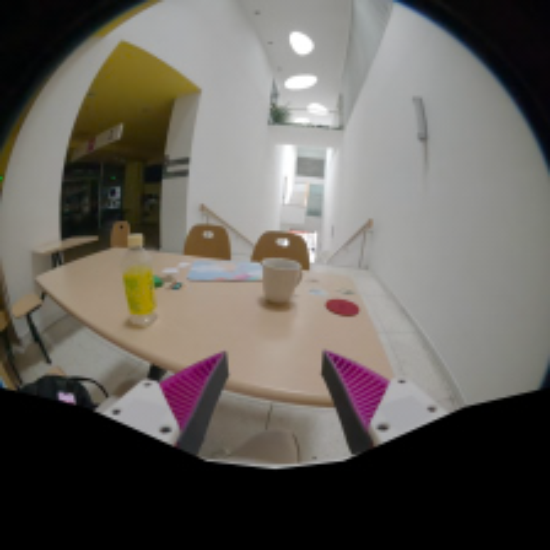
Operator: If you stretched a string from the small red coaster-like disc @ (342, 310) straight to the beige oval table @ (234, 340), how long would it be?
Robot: 0.9 ft
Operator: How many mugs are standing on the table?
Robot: There is one mug on the table.
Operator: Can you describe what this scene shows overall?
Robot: A light wooden table stands in a bright, white-walled indoor space, with a mug, a bottle and a few small items on it. Wooden chairs are placed around it, and a gripper with two magenta-lined fingers reaches in from the bottom. Behind the table is a tall, narrow space with handrails and round ceiling lights.
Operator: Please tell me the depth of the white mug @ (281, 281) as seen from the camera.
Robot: 1.6 ft
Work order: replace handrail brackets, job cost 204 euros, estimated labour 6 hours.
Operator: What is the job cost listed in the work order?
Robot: 204 euros
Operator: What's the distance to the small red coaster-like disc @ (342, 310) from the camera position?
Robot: 1.7 ft
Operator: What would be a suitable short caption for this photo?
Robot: Gripper facing a table in a white-walled hall
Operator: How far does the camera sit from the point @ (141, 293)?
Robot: 1.1 ft
